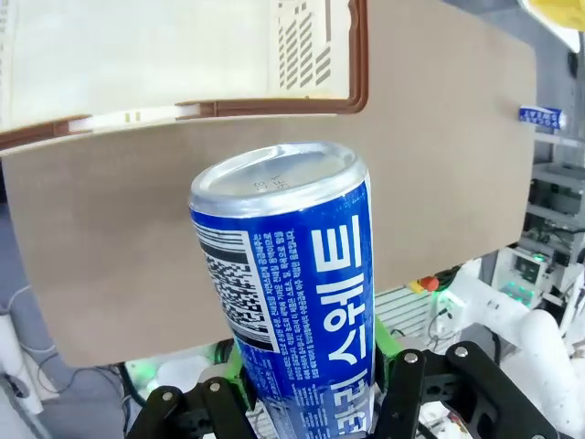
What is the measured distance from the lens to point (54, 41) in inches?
11.17

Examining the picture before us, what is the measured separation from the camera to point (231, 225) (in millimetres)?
81

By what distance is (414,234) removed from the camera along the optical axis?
2.097 feet

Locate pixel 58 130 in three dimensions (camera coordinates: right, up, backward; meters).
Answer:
(-0.158, 0.063, -0.174)

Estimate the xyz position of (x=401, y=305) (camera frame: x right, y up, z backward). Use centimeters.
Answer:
(30.0, -22.7, -87.9)

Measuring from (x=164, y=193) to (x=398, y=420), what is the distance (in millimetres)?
409

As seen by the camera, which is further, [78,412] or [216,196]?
[78,412]

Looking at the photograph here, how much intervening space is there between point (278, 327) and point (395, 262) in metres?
0.58

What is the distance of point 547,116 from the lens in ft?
2.08

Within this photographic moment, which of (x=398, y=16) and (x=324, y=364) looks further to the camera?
(x=398, y=16)

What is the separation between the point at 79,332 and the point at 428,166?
26.80 inches

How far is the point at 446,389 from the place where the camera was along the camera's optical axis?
0.09 meters

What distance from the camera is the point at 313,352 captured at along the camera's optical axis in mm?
94

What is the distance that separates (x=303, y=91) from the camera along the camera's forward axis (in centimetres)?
34.9

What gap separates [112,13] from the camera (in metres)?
0.31

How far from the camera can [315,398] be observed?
0.328 feet

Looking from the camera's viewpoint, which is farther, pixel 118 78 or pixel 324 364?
pixel 118 78

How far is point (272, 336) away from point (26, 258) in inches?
17.71

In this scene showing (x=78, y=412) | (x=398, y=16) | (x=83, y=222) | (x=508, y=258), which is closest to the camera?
(x=83, y=222)

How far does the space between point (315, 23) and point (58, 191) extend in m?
0.37

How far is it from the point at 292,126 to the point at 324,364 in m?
0.41

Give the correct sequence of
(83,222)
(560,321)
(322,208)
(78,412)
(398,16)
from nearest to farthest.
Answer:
(322,208) → (83,222) → (398,16) → (78,412) → (560,321)

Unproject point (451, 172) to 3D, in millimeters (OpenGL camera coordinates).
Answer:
(329, 111, -639)
